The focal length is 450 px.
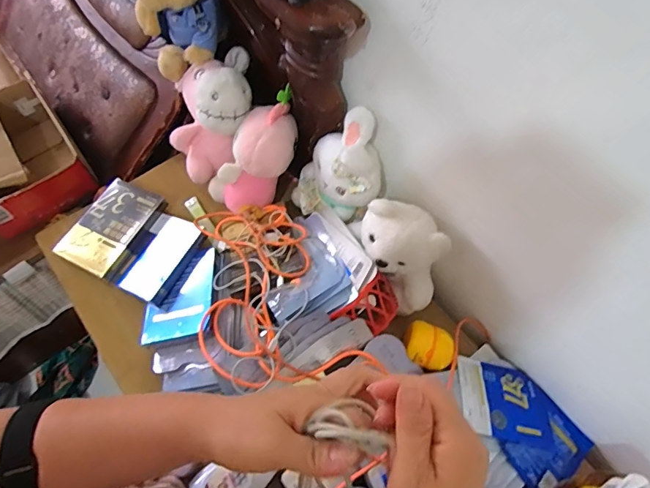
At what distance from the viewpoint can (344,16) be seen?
524 millimetres

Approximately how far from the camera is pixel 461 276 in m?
0.770

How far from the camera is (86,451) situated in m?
0.317

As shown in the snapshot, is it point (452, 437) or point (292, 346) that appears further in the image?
point (292, 346)

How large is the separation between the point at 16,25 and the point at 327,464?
4.386ft

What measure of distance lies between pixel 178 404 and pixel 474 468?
0.647 ft

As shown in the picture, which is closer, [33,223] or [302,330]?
[302,330]

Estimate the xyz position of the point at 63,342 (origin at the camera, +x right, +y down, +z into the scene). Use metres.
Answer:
(-0.713, 0.261, 1.218)

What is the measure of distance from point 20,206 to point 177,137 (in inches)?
13.46

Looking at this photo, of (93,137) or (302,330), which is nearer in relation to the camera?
(302,330)

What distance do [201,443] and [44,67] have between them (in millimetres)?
1056

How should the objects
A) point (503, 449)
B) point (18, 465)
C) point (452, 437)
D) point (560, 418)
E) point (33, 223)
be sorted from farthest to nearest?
point (33, 223)
point (560, 418)
point (503, 449)
point (18, 465)
point (452, 437)

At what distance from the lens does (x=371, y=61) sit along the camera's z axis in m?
0.612

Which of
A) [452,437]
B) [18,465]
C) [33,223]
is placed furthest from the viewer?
[33,223]

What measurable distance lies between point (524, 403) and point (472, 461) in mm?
515

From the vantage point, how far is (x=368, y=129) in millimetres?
670

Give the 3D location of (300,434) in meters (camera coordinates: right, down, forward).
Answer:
(-0.017, 0.125, 0.311)

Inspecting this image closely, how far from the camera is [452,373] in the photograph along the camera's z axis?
72.4 cm

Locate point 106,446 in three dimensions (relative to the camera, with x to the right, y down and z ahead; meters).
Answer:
(-0.151, 0.138, 0.317)

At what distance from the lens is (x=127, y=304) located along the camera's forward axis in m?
0.921

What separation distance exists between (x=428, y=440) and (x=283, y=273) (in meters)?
0.443

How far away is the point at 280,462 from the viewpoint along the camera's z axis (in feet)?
0.989

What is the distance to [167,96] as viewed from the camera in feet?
2.727
